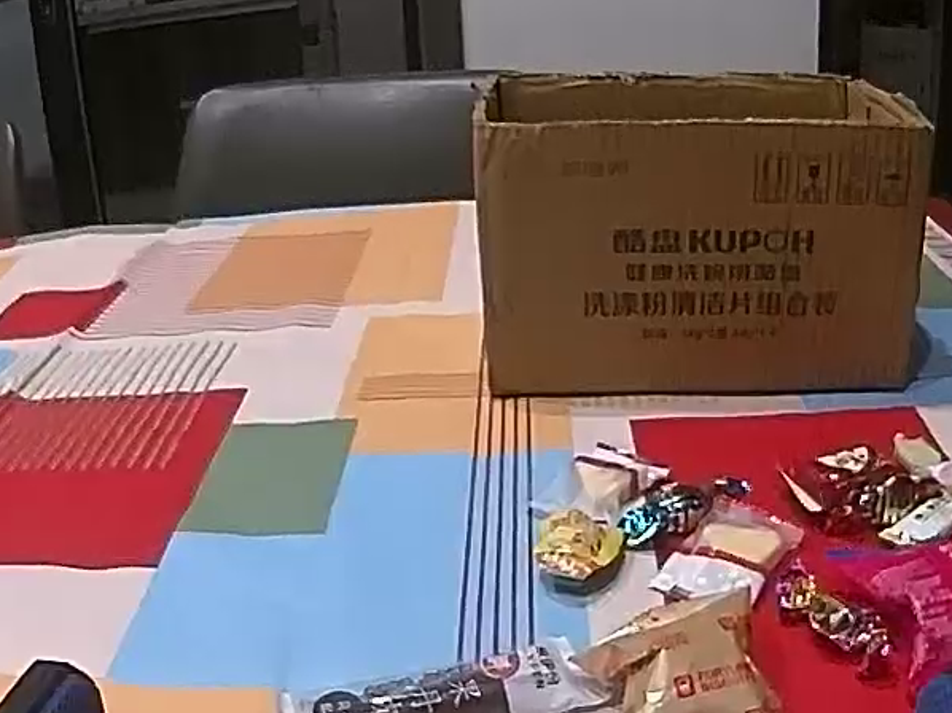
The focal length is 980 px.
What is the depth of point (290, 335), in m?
0.624
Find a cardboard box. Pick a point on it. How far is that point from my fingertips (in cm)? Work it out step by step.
Where the fingertips would meet: at (507, 647), depth ~ 13.1 cm
Cardboard box: at (666, 233), depth ~ 48.2 cm
Ahead = object depth - fingertip depth = 48.2 - 13.1 = 35.1 cm
Right of the fingertips ~ 7.9 cm
Down from the fingertips ~ -11.4 cm
Total distance = sqrt(ahead**2 + right**2 + down**2) = sqrt(35.1**2 + 7.9**2 + (-11.4)**2) = 37.7 cm
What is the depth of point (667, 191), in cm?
47.1
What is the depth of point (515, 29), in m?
1.522
